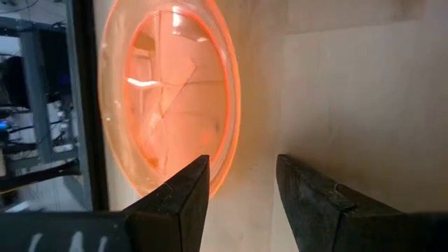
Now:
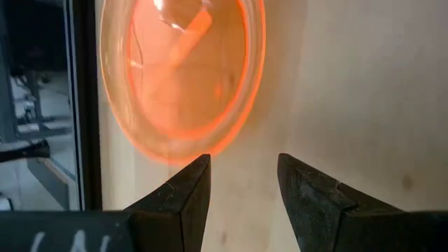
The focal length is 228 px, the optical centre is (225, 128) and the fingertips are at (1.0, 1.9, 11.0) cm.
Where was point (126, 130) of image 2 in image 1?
[125, 172]
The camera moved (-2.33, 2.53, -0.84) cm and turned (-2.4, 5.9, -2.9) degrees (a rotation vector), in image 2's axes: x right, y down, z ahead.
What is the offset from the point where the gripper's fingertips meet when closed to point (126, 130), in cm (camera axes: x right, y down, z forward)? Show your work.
Same point in image 1: (125, 172)
Lens distortion: small
Without the rotation = (125, 172) rotated by (2.4, -5.9, 2.9) degrees = (94, 158)
Parallax in x = 94 − 126 = -32 px
Pixels from centre = 94 − 225 = -131 px
Depth = (focal length × move right − pixels from centre × move ahead) ÷ parallax = (228 × (-2.33) − (-131) × (-0.84)) ÷ (-32) = (-531.24 − 110.04) ÷ (-32) = -641.28 ÷ (-32) = 20.0 cm
Right of the camera = (x − centre x) × depth ÷ focal length = (126 − 225) × 20.0 ÷ 228 = -8.7 cm
Down from the camera = (y − centre y) × depth ÷ focal length = (130 − 128) × 20.0 ÷ 228 = 0.2 cm
Offset = (right, down, depth) − fingertips = (-8.7, 0.2, 20.0) − (1.0, 1.9, 11.0) = (-9.7, -1.7, 9.0) cm
Between the fingers? no
